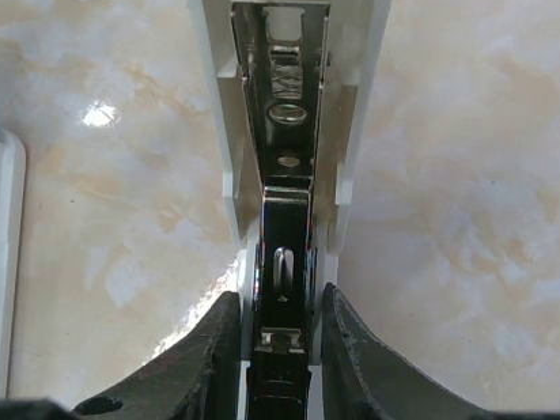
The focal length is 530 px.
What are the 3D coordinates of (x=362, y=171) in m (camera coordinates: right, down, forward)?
(0.028, -0.013, 0.180)

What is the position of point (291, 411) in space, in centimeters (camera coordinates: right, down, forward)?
(0.3, 5.2, 13.6)

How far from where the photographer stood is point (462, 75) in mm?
181

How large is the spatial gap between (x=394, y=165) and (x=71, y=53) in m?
0.120

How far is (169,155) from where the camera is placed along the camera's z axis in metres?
0.185

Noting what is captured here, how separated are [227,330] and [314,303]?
0.029 m

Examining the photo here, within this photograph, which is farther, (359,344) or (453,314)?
(453,314)

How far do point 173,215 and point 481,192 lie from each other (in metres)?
0.104

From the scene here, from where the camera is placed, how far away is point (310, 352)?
135 mm

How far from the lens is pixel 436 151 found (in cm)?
17.9

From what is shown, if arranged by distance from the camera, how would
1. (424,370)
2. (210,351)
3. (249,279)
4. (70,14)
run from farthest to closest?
(70,14) > (424,370) > (249,279) > (210,351)

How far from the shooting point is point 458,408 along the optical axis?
0.071m

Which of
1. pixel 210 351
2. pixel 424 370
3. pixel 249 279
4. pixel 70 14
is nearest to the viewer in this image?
pixel 210 351

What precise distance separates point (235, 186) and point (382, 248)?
77 millimetres

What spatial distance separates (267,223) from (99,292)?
8.5 centimetres

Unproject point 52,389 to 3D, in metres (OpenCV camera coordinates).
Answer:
(-0.077, 0.061, 0.179)

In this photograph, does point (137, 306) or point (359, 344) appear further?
point (137, 306)

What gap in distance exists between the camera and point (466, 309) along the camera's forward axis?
17.3cm

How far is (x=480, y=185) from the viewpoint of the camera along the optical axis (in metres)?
0.177

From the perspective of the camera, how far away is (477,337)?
171 mm

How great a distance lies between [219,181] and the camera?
0.183 meters

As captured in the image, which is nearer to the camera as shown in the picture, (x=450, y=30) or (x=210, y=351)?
(x=210, y=351)
